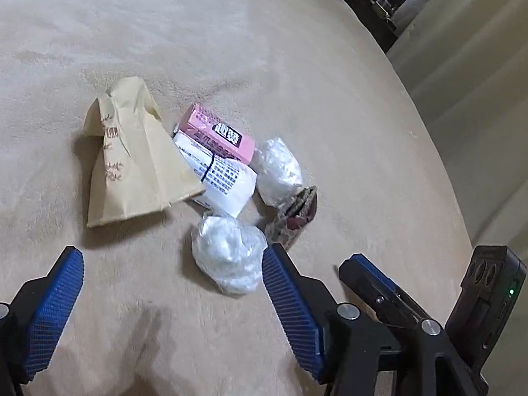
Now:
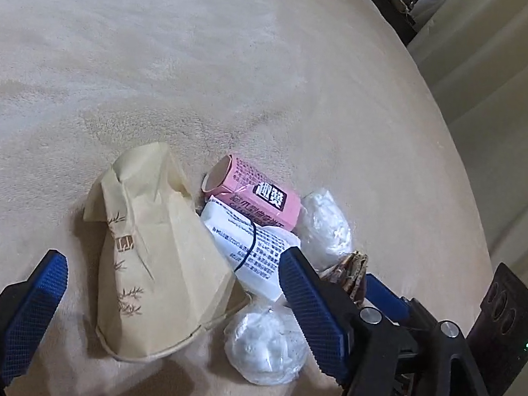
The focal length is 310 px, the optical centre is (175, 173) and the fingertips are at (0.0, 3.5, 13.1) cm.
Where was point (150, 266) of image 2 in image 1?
[129, 150]
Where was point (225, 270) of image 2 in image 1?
[186, 168]
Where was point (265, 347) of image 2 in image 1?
[224, 239]
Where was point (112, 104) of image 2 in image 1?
[105, 66]
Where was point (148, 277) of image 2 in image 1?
[128, 157]
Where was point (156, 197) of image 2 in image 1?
[134, 111]
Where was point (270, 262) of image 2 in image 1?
[227, 179]
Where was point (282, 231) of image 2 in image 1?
[239, 163]
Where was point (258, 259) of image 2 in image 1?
[216, 175]
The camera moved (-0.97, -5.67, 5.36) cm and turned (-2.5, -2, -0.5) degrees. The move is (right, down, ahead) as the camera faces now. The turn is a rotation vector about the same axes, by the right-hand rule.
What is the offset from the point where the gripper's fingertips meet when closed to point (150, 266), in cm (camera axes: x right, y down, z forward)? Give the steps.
Same point in image 1: (129, 150)
Lens distortion: small
With the camera's turn undone = (129, 150) rotated by (2.5, 2, 0.5) degrees = (140, 136)
Shift in y = 136 - 266 = -130 px
Pixels from centre = 136 - 173 = -37 px
Depth = (focal length * move down - pixels from centre * move ahead) / shift = (310 * (-5.67) - (-37) * 5.36) / (-130) = (-1757.7 - (-198.32)) / (-130) = -1559.38 / (-130) = 12.0 cm
Right of the camera = (x - centre x) * depth / focal length = (150 - 175) * 12.0 / 310 = -1.0 cm
Down from the camera = (y - centre y) * depth / focal length = (266 - 173) * 12.0 / 310 = 3.6 cm
From the fingertips = (right, down, depth) - fingertips = (-1.0, 3.6, 12.0) - (0.0, 3.5, 13.1) = (-1.0, 0.1, -1.1) cm
Between the fingers? yes
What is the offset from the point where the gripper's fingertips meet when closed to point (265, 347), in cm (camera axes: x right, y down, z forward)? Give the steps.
Same point in image 1: (224, 239)
Lens distortion: too large to triangulate
Estimated depth: about 13.6 cm
Right of the camera: about 4.6 cm
Down from the camera: about 8.9 cm
From the fingertips = (right, down, depth) - fingertips = (4.6, 8.9, 13.6) - (0.0, 3.5, 13.1) = (4.6, 5.4, 0.5) cm
Between the fingers? no
